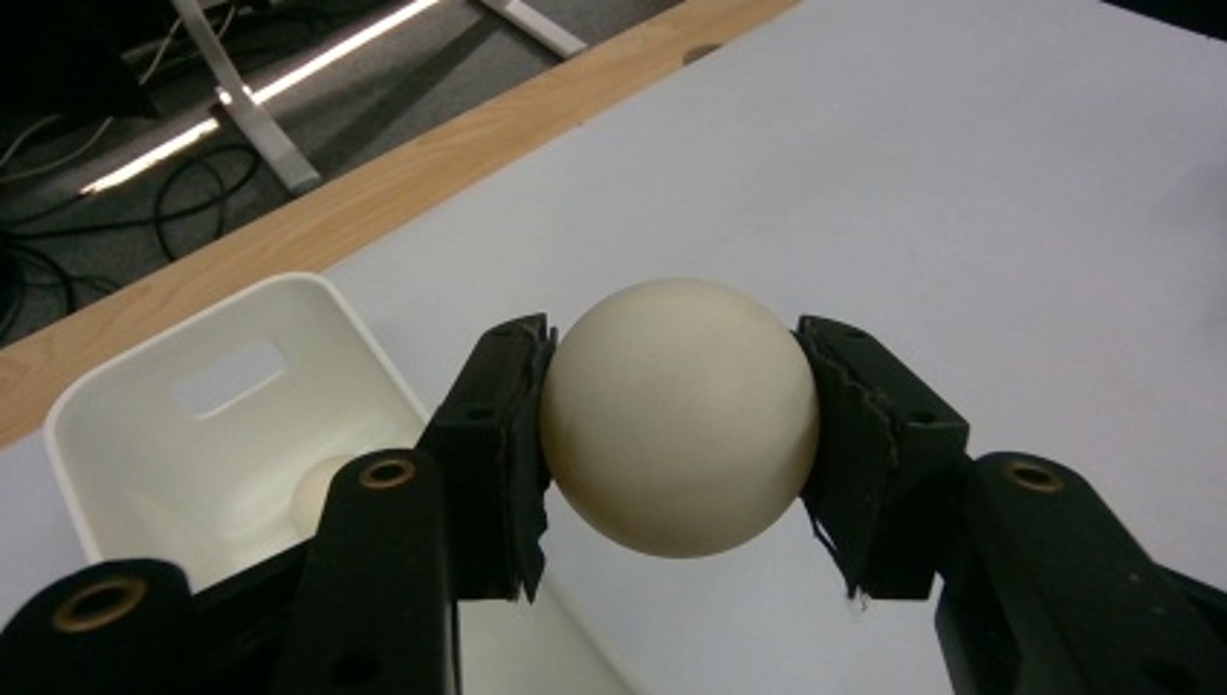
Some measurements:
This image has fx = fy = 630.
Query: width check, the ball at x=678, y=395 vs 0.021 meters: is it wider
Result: yes
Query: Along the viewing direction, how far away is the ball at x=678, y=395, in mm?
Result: approx. 82 millimeters
